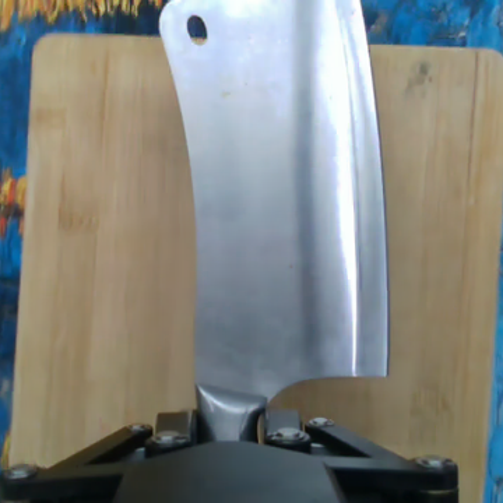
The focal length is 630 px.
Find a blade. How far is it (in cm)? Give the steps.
Position in the image: (274, 77)
Edge pixels: (195, 201), (381, 182)
Apparent span = √((381 − 195)² + (201 − 182)²) = 187 px
Real span ≈ 5.4 cm
Depth = focal length × real span / apparent span = 630 × 5.4 / 187 = 18.2 cm
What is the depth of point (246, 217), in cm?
18.1
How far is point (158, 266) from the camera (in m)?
0.312
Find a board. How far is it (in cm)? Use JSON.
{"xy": [106, 298], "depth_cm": 31.3}
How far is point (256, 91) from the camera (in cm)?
18.0
